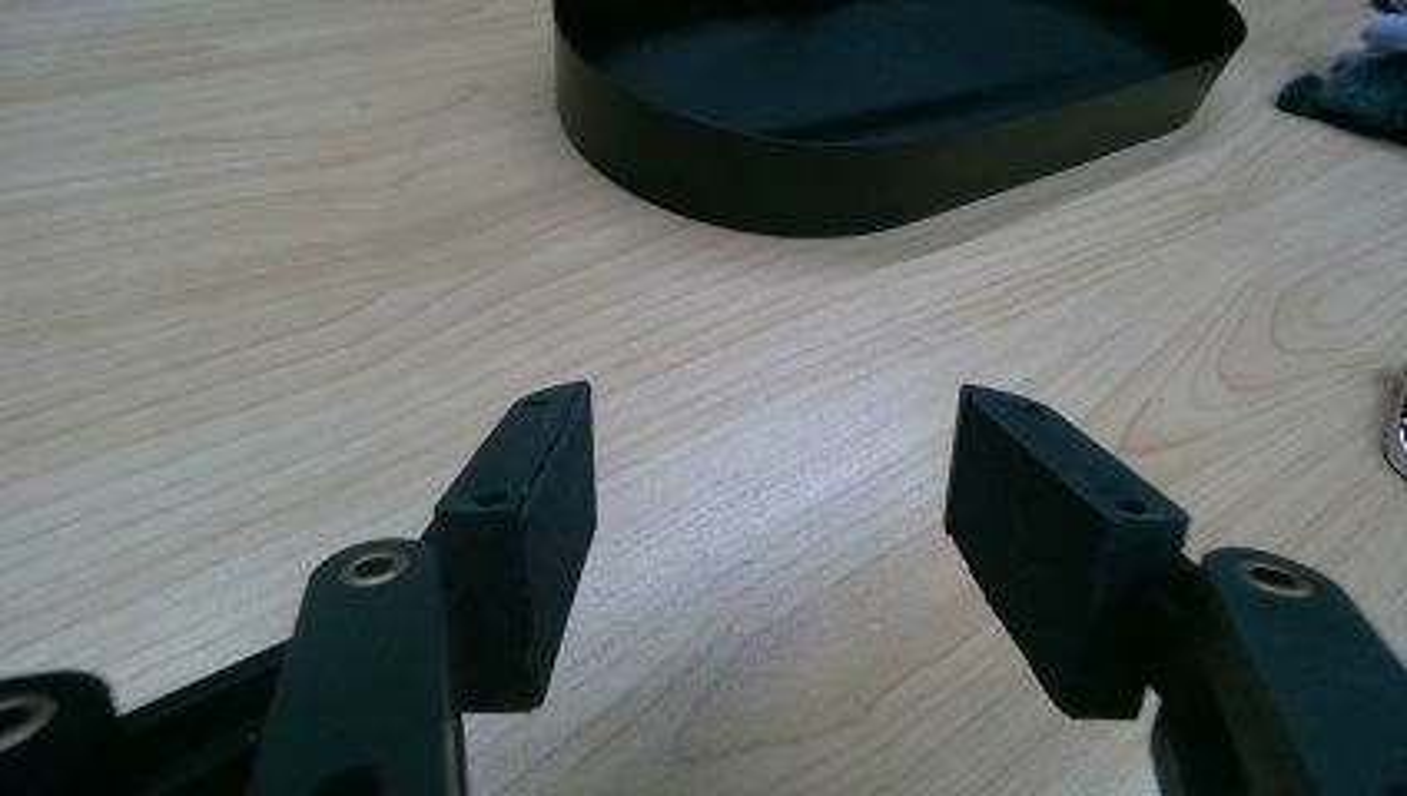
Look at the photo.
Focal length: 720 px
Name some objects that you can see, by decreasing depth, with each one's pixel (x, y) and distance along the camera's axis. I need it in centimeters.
- dark green cloth: [1365, 94], 30.2 cm
- black oval tray: [771, 117], 25.6 cm
- shiny metal object: [1395, 436], 18.3 cm

